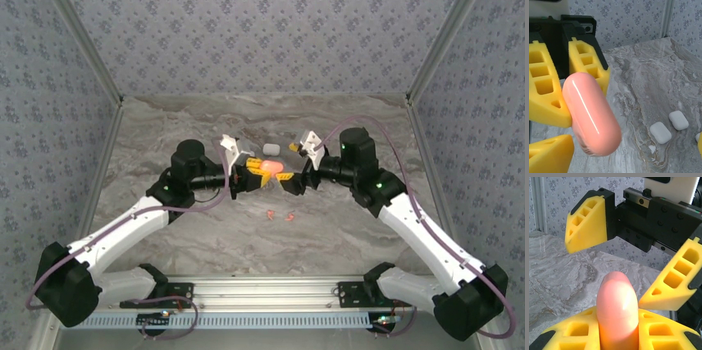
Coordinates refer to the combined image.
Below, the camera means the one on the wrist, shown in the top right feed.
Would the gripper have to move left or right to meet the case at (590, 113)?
left
